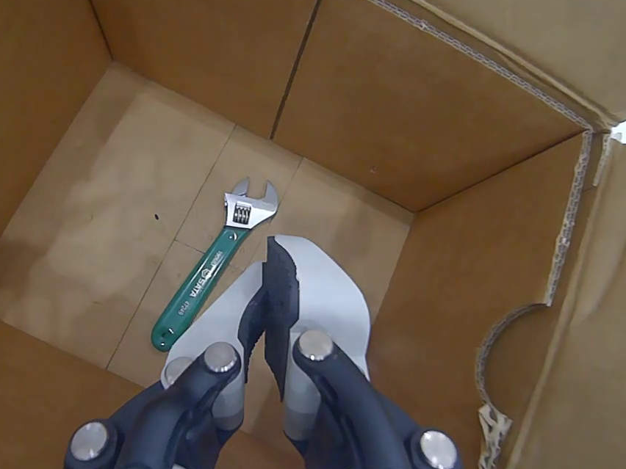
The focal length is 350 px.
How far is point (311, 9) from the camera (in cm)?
16.6
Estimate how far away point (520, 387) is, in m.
0.14
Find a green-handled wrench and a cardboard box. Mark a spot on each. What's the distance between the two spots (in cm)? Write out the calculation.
Green-handled wrench: pixel (244, 211), depth ≈ 28.0 cm
Cardboard box: pixel (450, 52), depth ≈ 15.4 cm
Gap across the image ≈ 11.8 cm
Depth gap = 28.0 − 15.4 = 12.6 cm
Distance = √(gap across the image² + depth gap²) = √(11.8² + 12.6²) = 17.3 cm
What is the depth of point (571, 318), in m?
0.14
